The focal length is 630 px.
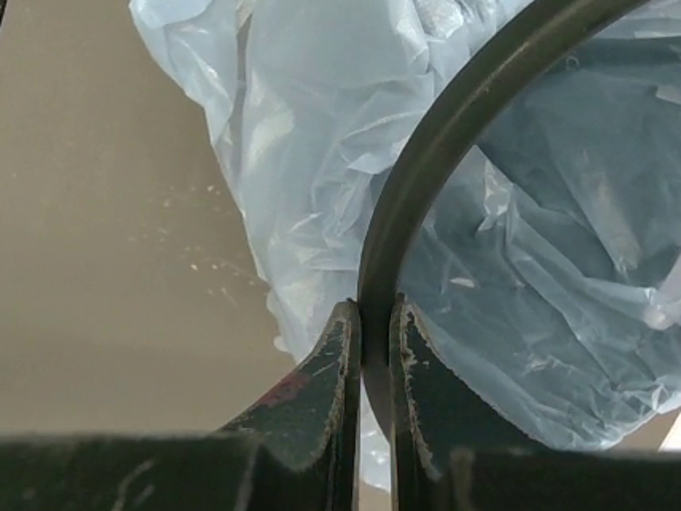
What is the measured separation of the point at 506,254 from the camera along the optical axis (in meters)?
0.34

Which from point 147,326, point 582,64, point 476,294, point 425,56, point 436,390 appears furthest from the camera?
point 147,326

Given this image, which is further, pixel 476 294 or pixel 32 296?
pixel 32 296

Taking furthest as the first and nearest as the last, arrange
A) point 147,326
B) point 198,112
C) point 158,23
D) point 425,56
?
point 147,326, point 198,112, point 158,23, point 425,56

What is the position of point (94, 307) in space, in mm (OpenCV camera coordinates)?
(-161, 34, 428)

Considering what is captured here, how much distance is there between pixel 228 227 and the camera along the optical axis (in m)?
0.43

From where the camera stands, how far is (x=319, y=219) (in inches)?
6.96

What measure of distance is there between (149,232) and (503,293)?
0.23 meters

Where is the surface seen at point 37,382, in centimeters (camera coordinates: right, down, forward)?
(-20.2, 8.4, 43.8)

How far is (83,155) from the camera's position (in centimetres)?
38.6

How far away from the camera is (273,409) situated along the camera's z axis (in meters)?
0.09

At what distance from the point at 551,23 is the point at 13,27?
0.34 metres

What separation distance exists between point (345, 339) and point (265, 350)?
14.66 inches

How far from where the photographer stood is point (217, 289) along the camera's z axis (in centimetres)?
44.9

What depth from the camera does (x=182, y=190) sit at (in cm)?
41.2

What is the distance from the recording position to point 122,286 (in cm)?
42.7

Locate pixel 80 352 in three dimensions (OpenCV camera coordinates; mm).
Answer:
(-174, 64, 438)

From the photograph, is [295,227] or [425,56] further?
[295,227]

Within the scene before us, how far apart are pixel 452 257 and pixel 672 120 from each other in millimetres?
145

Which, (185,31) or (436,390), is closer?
(436,390)

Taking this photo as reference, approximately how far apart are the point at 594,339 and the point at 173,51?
22.7 centimetres

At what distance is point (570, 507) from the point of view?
31 millimetres

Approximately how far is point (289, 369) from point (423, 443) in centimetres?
43.0
